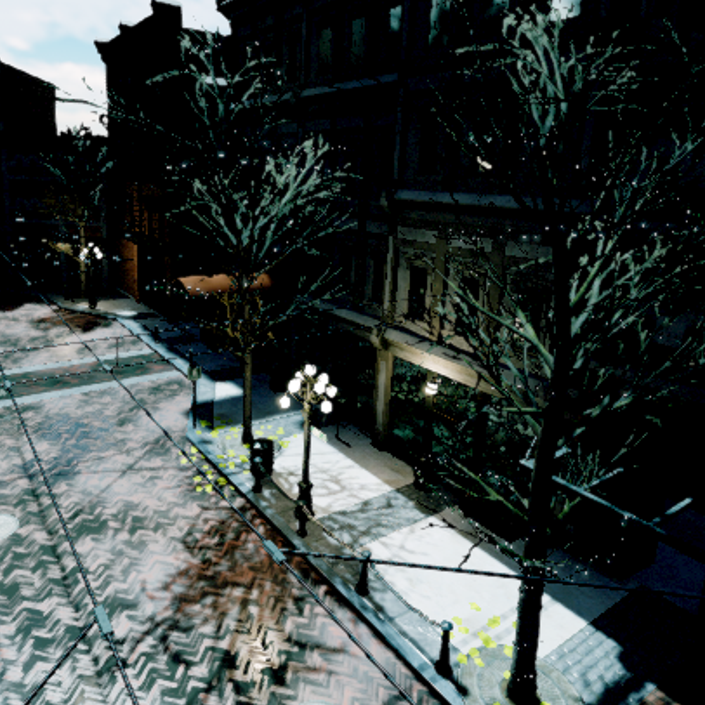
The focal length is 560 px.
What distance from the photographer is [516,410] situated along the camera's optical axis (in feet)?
25.0

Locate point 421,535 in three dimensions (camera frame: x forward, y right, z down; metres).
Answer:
(13.25, 1.41, 3.97)

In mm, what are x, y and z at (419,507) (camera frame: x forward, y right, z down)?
(14273, 1496, 3638)

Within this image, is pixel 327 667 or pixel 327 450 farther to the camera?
pixel 327 450

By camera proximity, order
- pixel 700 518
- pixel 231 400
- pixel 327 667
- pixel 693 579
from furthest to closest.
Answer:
pixel 231 400
pixel 700 518
pixel 693 579
pixel 327 667

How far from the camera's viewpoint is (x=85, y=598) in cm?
1058

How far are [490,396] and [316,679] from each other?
273 inches

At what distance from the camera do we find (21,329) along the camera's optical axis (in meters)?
25.7

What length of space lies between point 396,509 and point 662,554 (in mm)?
5631

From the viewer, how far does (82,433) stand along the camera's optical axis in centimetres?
1646

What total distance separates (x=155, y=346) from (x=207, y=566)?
14.5 meters

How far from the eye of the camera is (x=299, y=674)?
969 cm

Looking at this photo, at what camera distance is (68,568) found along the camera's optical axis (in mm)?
11217

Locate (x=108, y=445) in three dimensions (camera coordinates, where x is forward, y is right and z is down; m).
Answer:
(15.93, -7.18, 2.67)

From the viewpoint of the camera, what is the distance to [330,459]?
1609 cm

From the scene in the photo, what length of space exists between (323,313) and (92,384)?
30.3ft

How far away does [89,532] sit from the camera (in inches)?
485

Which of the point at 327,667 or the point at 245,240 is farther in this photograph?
the point at 245,240

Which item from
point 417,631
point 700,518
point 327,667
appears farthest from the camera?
point 700,518

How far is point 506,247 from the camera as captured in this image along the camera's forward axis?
12.5m

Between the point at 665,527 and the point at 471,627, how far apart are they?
637cm

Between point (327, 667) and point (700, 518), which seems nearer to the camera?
point (327, 667)

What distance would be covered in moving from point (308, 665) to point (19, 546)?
21.7 ft
